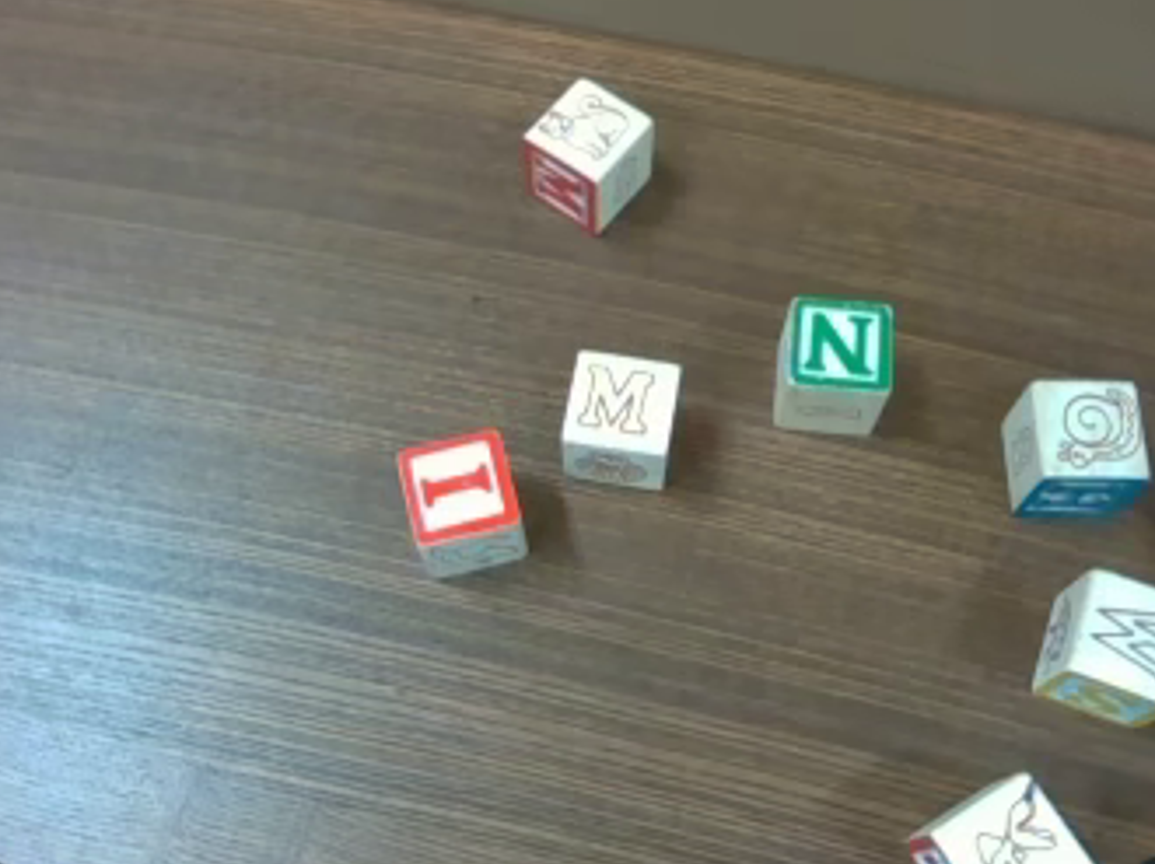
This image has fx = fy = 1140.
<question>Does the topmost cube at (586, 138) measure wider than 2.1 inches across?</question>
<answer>no</answer>
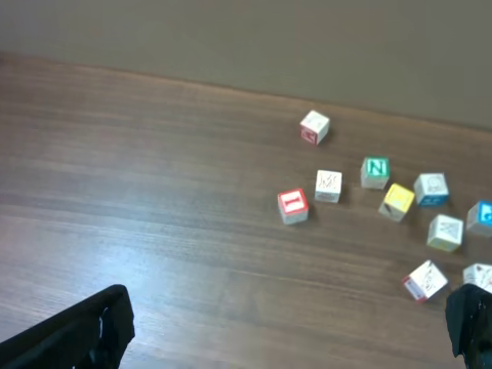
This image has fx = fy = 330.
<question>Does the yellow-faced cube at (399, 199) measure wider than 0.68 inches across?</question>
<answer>yes</answer>
